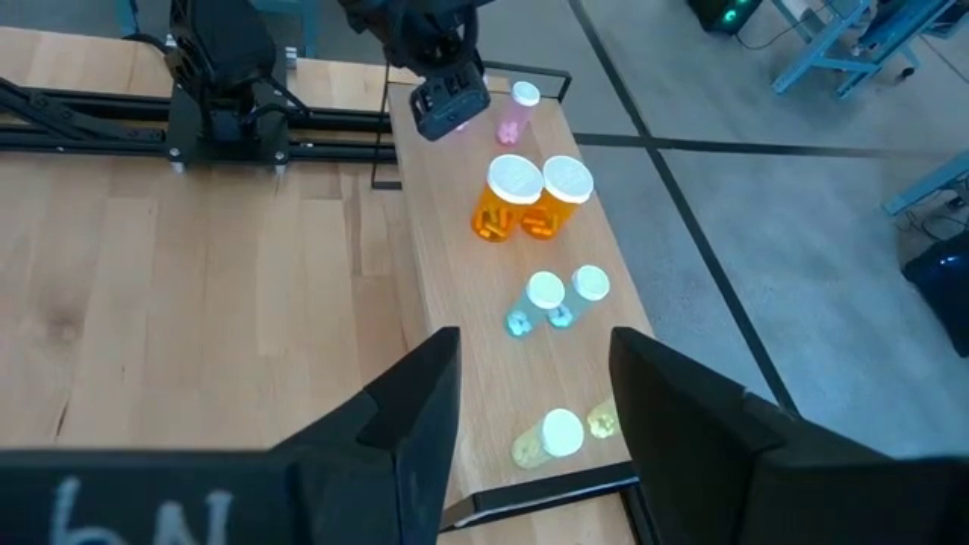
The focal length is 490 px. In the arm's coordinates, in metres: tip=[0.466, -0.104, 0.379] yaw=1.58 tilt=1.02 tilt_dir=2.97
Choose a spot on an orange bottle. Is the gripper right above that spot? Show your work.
Orange bottle: pixel (567, 174)
Where the gripper would land: below the image
Gap right in the image ≈ 0.108 m
Gap up in the image ≈ 0.258 m
Image right, in the arm's axes = (cos(yaw), sin(yaw)) = (cos(1.58), sin(1.58)) = (-0.009, 1.000)
Image up, in the arm's axes = (-sin(yaw), cos(yaw)) = (-1.000, -0.009)
Move = gap right × image right + gap up × image up = 0.108 × (-0.009, 1.000) + 0.258 × (-1.000, -0.009) = (-0.259, 0.106) m
Goal = tip + move = (0.466, -0.104) + (-0.259, 0.106) = (0.207, 0.002) m
Distance to move = √((-0.259)² + 0.106²) = 0.280 m
Lined up (within 0.02 m)? 0.280 ≥ 0.02, so no
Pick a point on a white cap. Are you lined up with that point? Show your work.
White cap: pixel (517, 182)
Where the gripper would land: below the image
Gap right in the image ≈ 0.063 m
Gap up in the image ≈ 0.236 m
Image right, in the arm's axes = (cos(yaw), sin(yaw)) = (cos(1.58), sin(1.58)) = (-0.009, 1.000)
Image up, in the arm's axes = (-sin(yaw), cos(yaw)) = (-1.000, -0.009)
Move = gap right × image right + gap up × image up = 0.063 × (-0.009, 1.000) + 0.236 × (-1.000, -0.009) = (-0.237, 0.061) m
Goal = tip + move = (0.466, -0.104) + (-0.237, 0.061) = (0.229, -0.043) m
Distance to move = √((-0.237)² + 0.061²) = 0.245 m
Lined up (within 0.02 m)? 0.245 ≥ 0.02, so no
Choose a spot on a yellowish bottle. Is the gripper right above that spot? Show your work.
Yellowish bottle: pixel (550, 441)
Where the gripper would land: below the image
Gap right in the image ≈ 0.080 m
Gap up in the image ≈ 0.038 m
Image right, in the arm's axes = (cos(yaw), sin(yaw)) = (cos(1.58), sin(1.58)) = (-0.009, 1.000)
Image up, in the arm's axes = (-sin(yaw), cos(yaw)) = (-1.000, -0.009)
Move = gap right × image right + gap up × image up = 0.080 × (-0.009, 1.000) + 0.038 × (-1.000, -0.009) = (-0.039, 0.080) m
Goal = tip + move = (0.466, -0.104) + (-0.039, 0.080) = (0.427, -0.024) m
Distance to move = √((-0.039)² + 0.080²) = 0.089 m
Lined up (within 0.02 m)? 0.089 ≥ 0.02, so no
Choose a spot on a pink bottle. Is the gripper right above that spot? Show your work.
Pink bottle: pixel (520, 106)
Where the gripper would land: below the image
Gap right in the image ≈ 0.073 m
Gap up in the image ≈ 0.349 m
Image right, in the arm's axes = (cos(yaw), sin(yaw)) = (cos(1.58), sin(1.58)) = (-0.009, 1.000)
Image up, in the arm's axes = (-sin(yaw), cos(yaw)) = (-1.000, -0.009)
Move = gap right × image right + gap up × image up = 0.073 × (-0.009, 1.000) + 0.349 × (-1.000, -0.009) = (-0.350, 0.070) m
Goal = tip + move = (0.466, -0.104) + (-0.350, 0.070) = (0.116, -0.034) m
Distance to move = √((-0.350)² + 0.070²) = 0.357 m
Lined up (within 0.02 m)? 0.357 ≥ 0.02, so no
